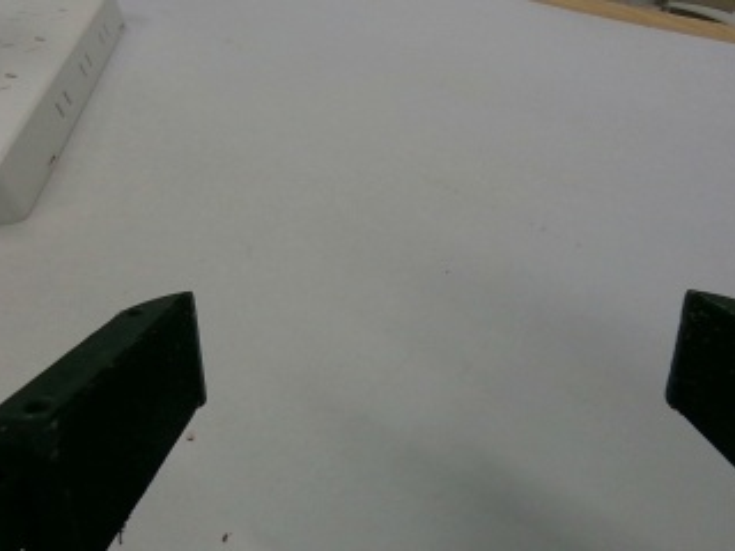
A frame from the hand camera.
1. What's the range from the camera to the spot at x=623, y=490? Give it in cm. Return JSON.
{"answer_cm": 13}
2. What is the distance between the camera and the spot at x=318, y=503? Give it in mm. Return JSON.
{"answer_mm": 130}
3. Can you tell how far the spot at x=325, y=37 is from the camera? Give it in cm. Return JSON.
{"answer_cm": 33}
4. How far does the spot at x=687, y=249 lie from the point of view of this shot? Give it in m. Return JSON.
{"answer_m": 0.19}
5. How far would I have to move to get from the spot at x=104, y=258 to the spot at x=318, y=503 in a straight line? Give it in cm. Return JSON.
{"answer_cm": 13}
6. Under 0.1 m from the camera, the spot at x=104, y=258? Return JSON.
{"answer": false}
